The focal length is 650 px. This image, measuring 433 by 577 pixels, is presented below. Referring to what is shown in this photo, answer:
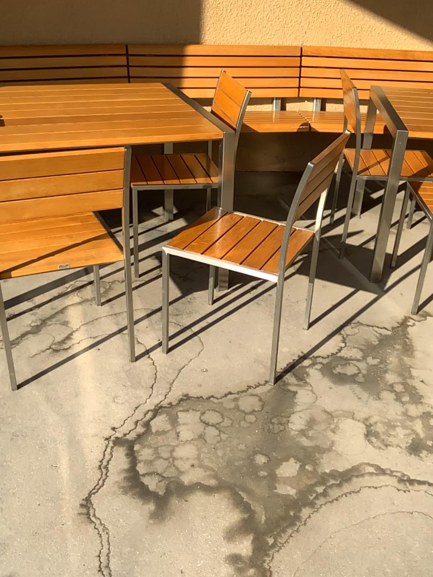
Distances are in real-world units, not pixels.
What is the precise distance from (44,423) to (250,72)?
108 inches

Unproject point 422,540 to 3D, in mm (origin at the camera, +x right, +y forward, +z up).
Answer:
(579, 1783, -710)

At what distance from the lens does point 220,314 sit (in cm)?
279

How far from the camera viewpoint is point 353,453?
209cm

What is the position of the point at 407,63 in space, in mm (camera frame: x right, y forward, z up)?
(1223, 4117, 1438)

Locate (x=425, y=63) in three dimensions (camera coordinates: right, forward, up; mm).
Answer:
(1341, 4118, 1441)

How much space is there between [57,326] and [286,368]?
947mm

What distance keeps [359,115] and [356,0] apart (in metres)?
0.78

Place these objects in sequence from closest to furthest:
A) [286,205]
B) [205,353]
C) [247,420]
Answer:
[247,420] < [205,353] < [286,205]

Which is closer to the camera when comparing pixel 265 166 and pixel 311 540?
pixel 311 540

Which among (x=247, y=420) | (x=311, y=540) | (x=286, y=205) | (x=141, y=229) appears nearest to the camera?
(x=311, y=540)

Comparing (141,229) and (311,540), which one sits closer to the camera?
(311,540)

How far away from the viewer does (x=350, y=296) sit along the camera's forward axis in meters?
2.99

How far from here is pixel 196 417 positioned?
2.23m

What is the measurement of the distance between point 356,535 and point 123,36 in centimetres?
318

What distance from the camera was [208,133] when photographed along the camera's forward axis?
261 centimetres

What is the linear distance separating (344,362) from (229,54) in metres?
2.35

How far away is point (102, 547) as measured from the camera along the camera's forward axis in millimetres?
1745

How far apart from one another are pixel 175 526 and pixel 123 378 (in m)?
0.71

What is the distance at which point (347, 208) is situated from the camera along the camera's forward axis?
12.5 ft

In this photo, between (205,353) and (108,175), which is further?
(205,353)

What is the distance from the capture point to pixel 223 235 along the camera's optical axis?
8.02ft

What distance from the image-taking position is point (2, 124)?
8.44ft
